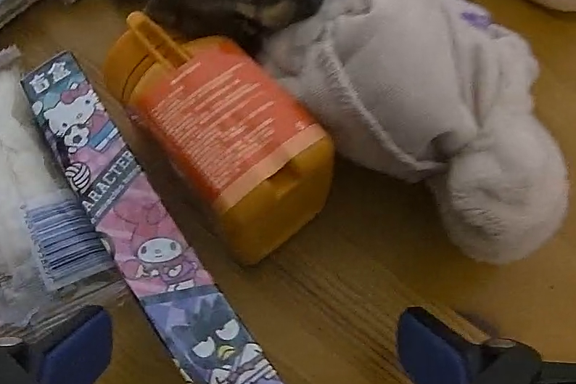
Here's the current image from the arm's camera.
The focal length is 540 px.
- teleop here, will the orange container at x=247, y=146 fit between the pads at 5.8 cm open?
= yes
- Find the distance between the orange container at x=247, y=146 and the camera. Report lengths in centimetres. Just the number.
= 15.7
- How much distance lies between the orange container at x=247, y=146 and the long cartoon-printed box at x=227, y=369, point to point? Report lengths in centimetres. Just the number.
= 6.5
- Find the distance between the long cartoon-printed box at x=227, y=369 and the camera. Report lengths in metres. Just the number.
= 0.148
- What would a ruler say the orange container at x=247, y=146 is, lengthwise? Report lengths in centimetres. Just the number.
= 9.1
